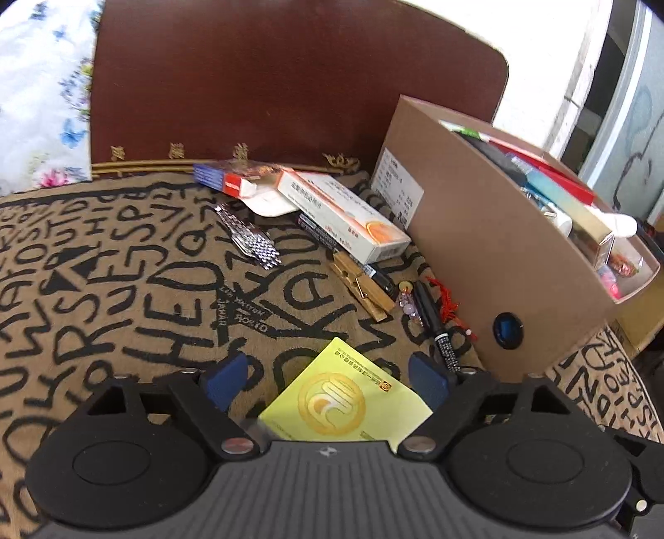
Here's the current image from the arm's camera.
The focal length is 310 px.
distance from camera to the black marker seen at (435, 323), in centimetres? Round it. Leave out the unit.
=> 21
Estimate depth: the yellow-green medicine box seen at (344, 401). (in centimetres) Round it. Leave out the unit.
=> 15
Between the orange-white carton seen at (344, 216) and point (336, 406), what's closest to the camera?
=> point (336, 406)
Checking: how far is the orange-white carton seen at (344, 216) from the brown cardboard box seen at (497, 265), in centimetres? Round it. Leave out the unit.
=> 12
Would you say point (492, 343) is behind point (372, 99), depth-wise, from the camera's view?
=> nope
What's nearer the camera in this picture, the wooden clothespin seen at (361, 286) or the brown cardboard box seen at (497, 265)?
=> brown cardboard box
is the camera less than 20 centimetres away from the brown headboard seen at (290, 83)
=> nope
